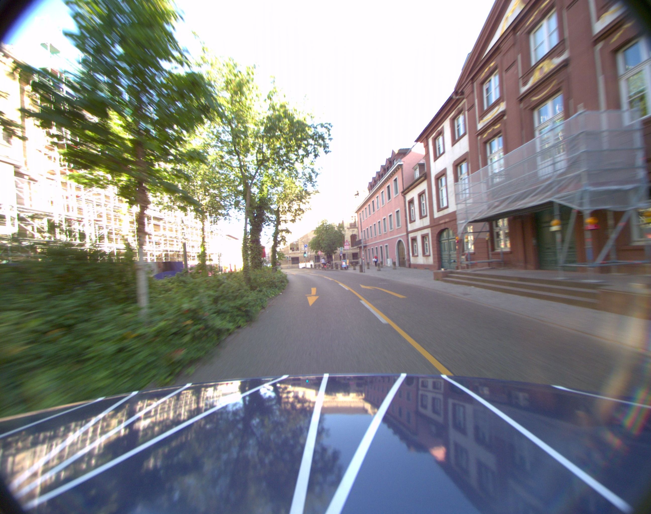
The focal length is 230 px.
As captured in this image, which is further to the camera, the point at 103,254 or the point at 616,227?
the point at 616,227

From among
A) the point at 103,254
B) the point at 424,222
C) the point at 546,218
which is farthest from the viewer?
the point at 424,222

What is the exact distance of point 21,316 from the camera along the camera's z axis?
11.1 feet

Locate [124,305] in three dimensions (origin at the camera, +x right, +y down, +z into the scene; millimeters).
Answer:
(-4677, 1053, 5297)

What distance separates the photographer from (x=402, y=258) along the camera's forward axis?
2599 centimetres

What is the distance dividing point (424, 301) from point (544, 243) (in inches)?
228

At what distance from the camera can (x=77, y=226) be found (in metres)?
17.8

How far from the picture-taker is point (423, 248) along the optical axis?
2036 cm

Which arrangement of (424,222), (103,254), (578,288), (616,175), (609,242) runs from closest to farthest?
(103,254), (578,288), (616,175), (609,242), (424,222)

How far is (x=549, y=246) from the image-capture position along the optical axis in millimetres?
9004

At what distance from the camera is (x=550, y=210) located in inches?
322

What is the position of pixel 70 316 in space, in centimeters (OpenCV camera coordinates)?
(-393, 87, 350)

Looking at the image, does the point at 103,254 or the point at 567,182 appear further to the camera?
the point at 567,182

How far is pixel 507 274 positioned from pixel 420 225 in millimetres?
11454

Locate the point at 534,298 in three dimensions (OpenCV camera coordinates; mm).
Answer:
(6164, 1149, 6772)

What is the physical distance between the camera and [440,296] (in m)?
9.18

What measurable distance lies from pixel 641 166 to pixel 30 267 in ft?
44.9

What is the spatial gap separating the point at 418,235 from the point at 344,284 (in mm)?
10641

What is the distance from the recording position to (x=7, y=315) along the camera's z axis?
11.1ft

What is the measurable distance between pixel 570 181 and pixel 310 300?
8.82m

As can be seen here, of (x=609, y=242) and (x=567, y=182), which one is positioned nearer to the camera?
(x=567, y=182)

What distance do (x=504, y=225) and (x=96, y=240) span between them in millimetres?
15220

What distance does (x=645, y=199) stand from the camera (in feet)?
19.5
